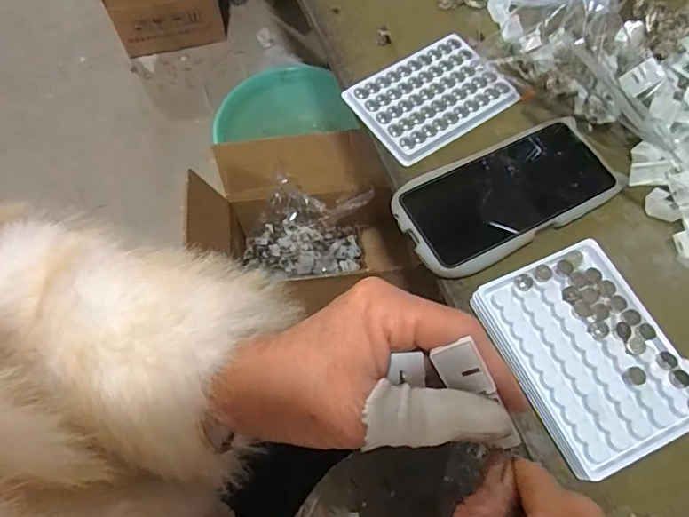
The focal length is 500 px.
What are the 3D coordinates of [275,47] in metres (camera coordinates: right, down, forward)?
(-0.194, -0.595, 1.423)

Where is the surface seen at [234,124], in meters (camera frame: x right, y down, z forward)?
(-0.278, -0.338, 1.277)

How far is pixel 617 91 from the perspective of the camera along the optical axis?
399 millimetres

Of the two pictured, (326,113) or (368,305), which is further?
(326,113)

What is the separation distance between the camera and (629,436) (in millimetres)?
302

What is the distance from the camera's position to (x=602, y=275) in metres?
0.339

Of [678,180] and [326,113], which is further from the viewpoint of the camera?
[326,113]

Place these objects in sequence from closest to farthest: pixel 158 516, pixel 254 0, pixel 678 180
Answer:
pixel 158 516 → pixel 678 180 → pixel 254 0

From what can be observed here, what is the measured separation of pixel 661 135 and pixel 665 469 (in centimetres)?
24.7

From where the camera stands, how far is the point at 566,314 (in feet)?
1.092

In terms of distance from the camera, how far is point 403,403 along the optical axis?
20.5 cm

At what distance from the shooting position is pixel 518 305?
0.337 meters

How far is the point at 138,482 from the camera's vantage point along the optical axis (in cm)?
23.4

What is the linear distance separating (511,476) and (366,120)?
1.000ft

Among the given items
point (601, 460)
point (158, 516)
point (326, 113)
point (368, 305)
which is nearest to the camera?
point (368, 305)

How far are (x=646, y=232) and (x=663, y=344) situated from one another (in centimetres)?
10.6

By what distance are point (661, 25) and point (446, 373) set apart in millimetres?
365

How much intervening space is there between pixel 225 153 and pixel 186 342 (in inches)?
29.87

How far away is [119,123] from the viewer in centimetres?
136.7

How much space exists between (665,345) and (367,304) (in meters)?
0.227

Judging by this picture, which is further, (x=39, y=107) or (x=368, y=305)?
(x=39, y=107)

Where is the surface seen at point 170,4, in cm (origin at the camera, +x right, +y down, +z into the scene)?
(-44.4, -64.8, 128.9)

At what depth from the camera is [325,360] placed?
20.6 centimetres
